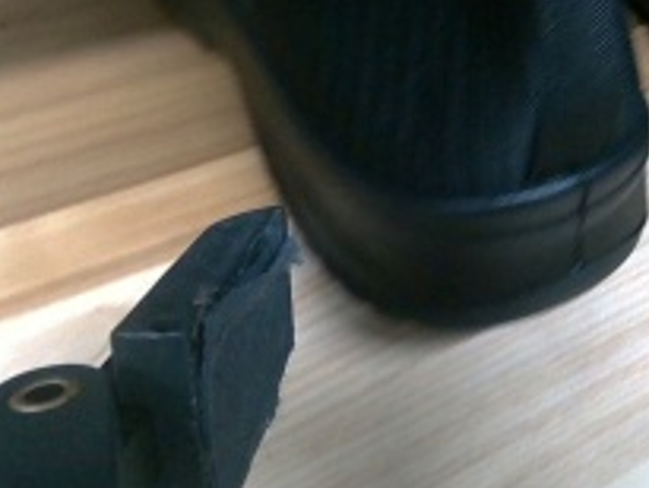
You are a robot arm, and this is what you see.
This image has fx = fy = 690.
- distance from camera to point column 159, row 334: 73 mm
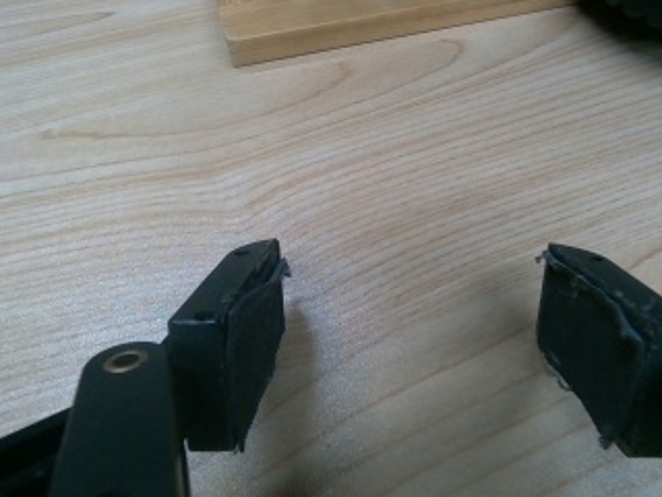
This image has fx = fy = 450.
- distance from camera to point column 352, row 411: 99 mm
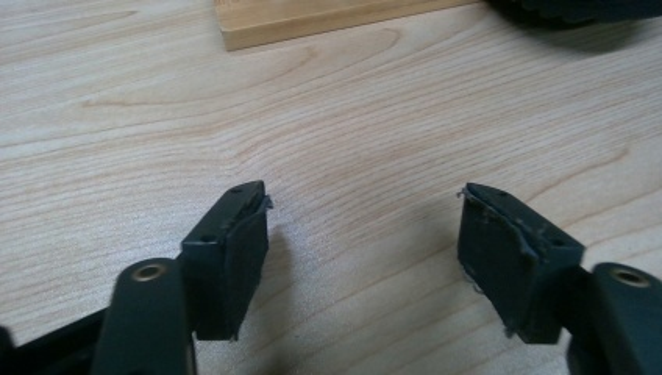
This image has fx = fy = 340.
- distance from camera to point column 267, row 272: 105 mm
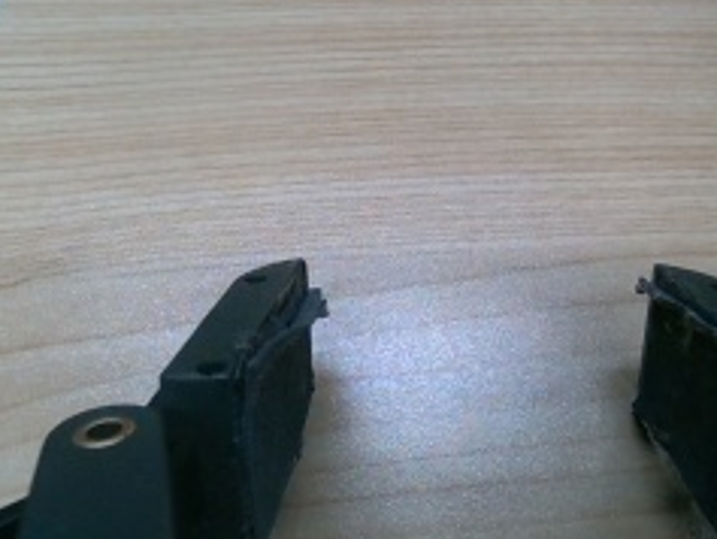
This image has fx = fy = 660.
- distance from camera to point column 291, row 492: 103 mm
